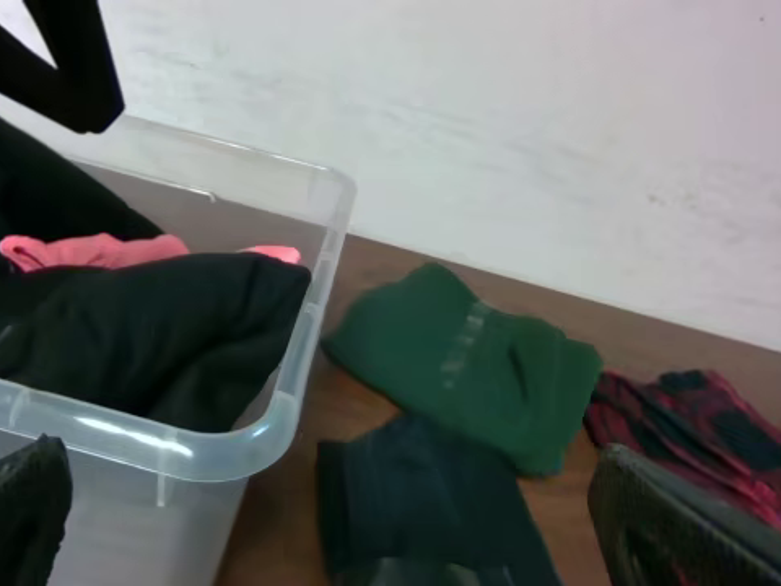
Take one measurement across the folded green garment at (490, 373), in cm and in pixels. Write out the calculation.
True size ≈ 17.6 cm
Edge pixels: (359, 299), (580, 424)
Apparent size = √((580 − 359)² + (424 − 299)²) = 254 px
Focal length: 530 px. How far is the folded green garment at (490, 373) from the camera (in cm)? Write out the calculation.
Distance from the camera = focal length × true size ÷ apparent size = 530 × 17.6 ÷ 254 = 36.7 cm
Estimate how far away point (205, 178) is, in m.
0.38
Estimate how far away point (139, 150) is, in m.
0.38
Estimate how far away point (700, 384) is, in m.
0.41
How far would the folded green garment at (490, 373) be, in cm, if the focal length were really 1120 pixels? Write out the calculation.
Distance from the camera = focal length × true size ÷ apparent size = 1120 × 17.6 ÷ 254 = 77.6 cm
